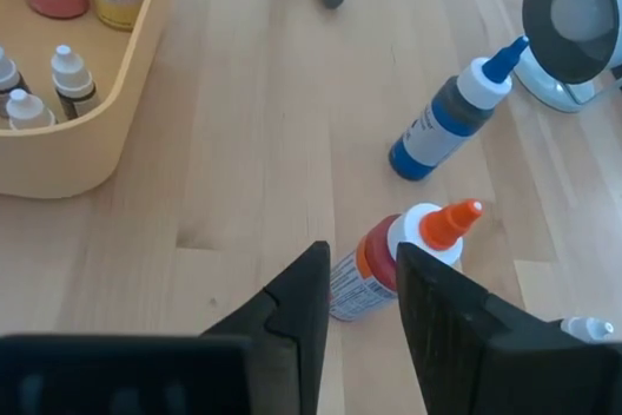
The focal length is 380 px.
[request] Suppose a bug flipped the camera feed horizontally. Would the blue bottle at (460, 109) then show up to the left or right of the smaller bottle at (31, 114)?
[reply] Left
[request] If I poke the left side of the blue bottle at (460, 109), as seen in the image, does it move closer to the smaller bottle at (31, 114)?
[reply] No
